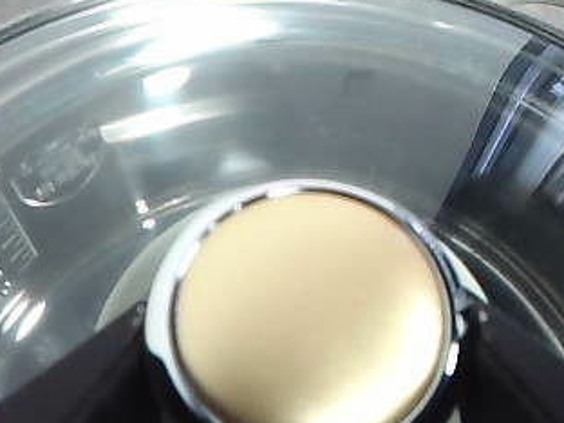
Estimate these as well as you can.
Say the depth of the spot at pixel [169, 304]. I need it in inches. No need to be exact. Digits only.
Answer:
4
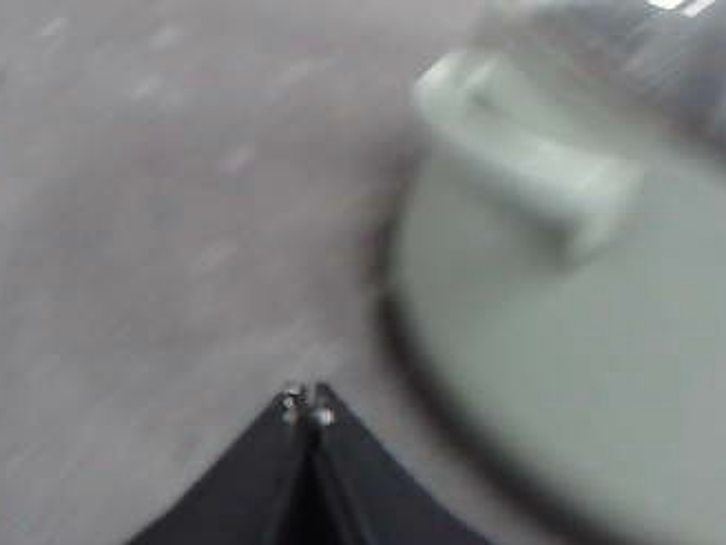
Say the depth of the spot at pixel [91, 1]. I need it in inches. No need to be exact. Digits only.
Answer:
25
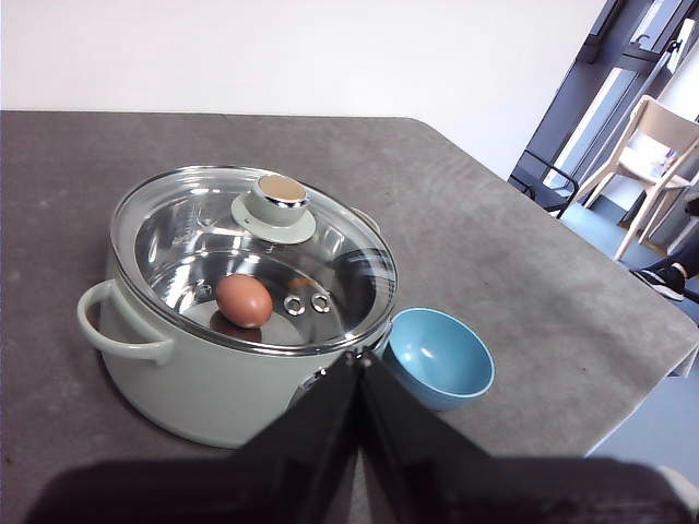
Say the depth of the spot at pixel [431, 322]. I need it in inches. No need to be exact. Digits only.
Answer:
22
